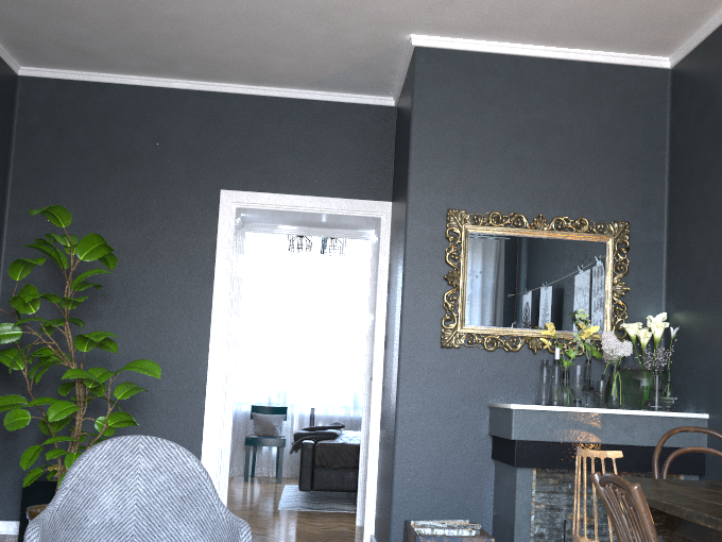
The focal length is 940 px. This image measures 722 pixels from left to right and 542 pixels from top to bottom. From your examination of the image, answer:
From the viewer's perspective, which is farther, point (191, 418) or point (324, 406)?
point (324, 406)

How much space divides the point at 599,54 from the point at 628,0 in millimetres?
708

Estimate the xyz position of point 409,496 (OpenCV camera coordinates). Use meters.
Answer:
(0.26, 1.22, 5.03)

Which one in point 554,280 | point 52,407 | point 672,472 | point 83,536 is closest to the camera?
point 83,536

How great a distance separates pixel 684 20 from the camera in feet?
16.0

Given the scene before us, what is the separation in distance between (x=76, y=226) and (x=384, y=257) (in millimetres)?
2016

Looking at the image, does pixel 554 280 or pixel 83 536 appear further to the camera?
pixel 554 280

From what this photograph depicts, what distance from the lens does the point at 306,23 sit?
17.3ft

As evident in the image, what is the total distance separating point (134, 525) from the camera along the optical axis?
303cm

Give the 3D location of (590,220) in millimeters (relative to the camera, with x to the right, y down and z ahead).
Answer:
(1301, -286, 5276)

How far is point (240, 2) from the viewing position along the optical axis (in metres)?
5.06

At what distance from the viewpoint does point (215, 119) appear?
21.0ft

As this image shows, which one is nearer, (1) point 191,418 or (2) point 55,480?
(2) point 55,480

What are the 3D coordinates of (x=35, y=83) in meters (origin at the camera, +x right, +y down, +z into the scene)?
(-2.13, -1.23, 6.37)

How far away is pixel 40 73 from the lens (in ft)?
20.9

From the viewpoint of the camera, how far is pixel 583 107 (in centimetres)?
536

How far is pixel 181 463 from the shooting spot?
3084 millimetres

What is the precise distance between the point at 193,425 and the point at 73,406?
4.29 ft

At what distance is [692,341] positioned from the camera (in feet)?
15.8

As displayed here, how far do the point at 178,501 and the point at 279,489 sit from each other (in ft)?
21.2

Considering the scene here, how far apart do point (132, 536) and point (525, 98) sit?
11.1 ft

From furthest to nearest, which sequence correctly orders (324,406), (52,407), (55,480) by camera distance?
(324,406), (55,480), (52,407)

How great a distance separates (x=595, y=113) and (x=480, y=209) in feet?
2.90
